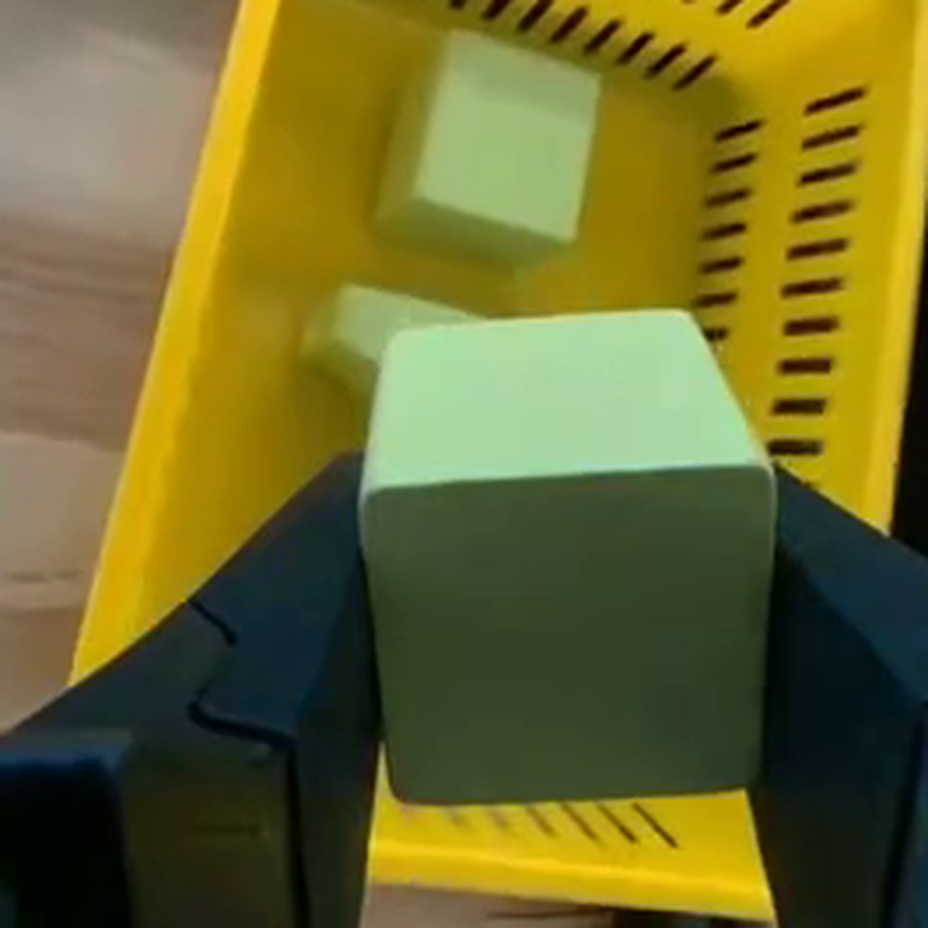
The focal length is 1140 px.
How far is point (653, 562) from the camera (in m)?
0.082
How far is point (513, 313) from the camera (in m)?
0.218
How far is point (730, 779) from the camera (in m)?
0.089
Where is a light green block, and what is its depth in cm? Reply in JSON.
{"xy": [569, 481], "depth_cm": 8.1}
